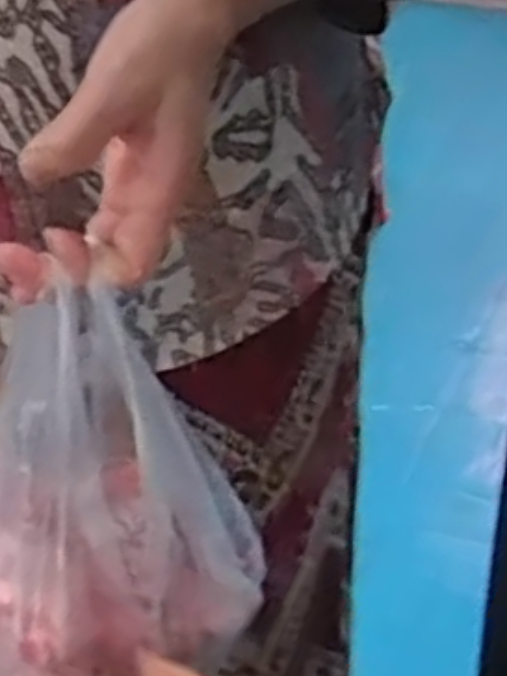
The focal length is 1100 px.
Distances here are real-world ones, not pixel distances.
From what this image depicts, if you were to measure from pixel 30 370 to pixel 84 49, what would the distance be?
0.504 ft

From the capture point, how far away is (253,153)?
61.1 centimetres

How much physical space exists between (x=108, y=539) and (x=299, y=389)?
8.68 inches

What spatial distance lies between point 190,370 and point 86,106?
0.270 m

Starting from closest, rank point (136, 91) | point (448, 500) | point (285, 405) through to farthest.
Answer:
point (136, 91), point (285, 405), point (448, 500)

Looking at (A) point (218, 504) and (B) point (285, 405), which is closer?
(A) point (218, 504)

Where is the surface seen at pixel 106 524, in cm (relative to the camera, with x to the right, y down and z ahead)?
(-7.1, 9.0, 52.5)

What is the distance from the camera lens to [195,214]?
601 mm

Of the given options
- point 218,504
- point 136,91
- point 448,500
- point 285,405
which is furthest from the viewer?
point 448,500

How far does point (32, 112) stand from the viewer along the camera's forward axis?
536mm

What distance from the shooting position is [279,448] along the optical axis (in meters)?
0.721

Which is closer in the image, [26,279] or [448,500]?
[26,279]

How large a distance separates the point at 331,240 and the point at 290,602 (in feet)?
0.925

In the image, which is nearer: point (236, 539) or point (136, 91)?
point (136, 91)

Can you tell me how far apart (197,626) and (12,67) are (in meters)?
0.298

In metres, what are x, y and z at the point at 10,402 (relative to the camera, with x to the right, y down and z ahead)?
(-0.117, 0.031, 0.521)

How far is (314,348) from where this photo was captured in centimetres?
71.0

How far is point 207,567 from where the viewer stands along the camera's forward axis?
0.562 m

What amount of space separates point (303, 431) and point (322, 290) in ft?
0.321

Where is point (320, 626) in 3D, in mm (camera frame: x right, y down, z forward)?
(55, 239, 909)

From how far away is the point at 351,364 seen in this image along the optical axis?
0.764 metres

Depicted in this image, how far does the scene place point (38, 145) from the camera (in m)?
0.444

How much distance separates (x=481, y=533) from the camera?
1730 mm
